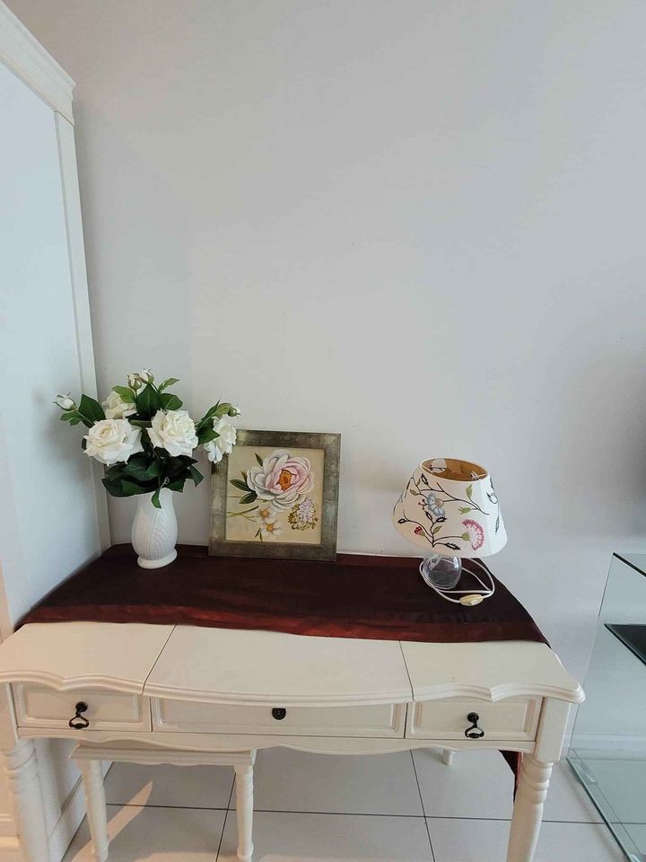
| object length the bouquet of white roses (meters) | 0.389 |
| the table lamp_width (meters) | 0.230 |
| the white ceramic vase @ x=154, y=531 width (meters) | 0.105 |
